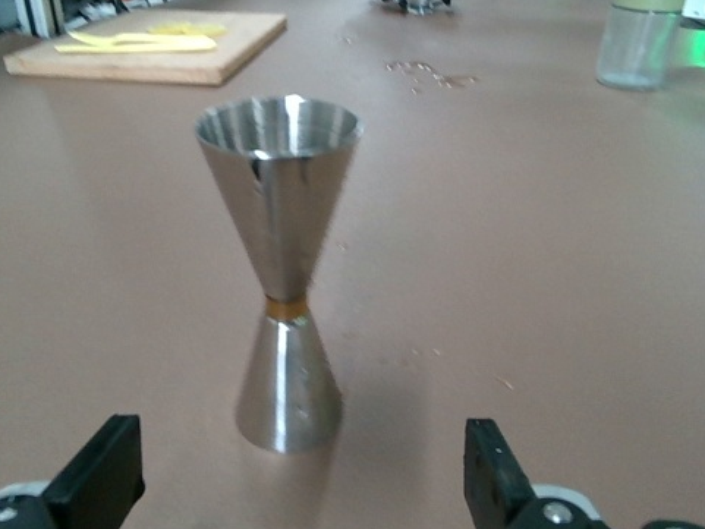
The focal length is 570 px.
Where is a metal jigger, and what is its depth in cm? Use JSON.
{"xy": [266, 185], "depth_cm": 14.7}
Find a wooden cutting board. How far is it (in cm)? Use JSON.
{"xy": [252, 31], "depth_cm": 75.3}
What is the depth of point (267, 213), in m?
0.15
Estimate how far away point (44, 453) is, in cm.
19.6
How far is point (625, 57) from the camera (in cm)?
61.8
